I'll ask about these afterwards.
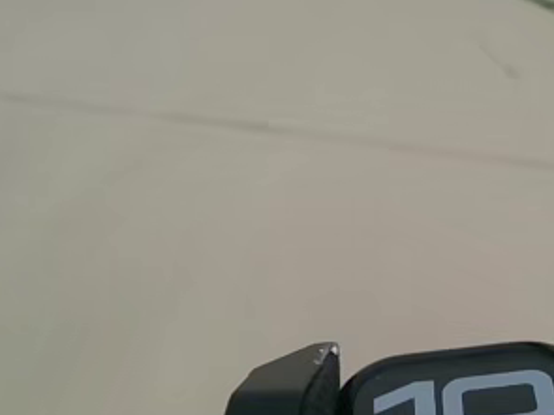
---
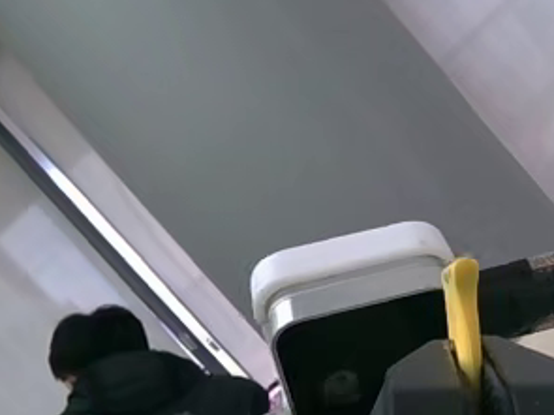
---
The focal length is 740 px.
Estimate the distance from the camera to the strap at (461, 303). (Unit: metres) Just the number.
0.091
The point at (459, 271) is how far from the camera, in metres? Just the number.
0.098
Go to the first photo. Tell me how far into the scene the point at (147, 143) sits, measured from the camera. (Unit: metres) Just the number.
0.293
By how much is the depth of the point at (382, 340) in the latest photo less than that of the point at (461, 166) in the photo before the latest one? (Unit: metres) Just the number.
0.112
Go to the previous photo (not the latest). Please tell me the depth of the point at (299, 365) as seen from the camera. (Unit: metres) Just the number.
0.089
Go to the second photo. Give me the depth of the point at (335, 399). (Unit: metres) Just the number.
0.165
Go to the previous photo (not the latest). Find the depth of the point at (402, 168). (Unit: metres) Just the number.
0.271
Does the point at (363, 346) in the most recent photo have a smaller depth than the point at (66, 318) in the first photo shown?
yes
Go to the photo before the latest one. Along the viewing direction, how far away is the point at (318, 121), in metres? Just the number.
0.299
